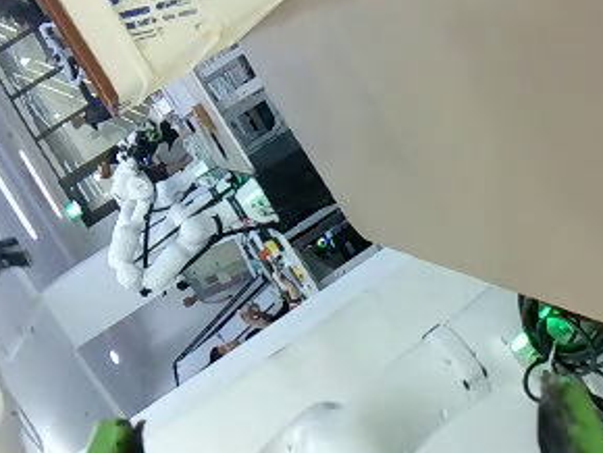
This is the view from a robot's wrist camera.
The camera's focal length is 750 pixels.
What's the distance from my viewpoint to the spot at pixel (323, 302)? Maybe 208.8 centimetres.
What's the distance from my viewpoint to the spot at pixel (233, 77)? Maybe 366.6 centimetres.
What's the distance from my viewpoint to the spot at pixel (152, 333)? Maybe 775.8 centimetres.
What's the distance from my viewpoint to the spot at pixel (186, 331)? Maybe 783.1 centimetres.
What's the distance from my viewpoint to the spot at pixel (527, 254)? Maybe 58.8 centimetres.
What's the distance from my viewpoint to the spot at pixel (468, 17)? Maybe 44.8 centimetres.
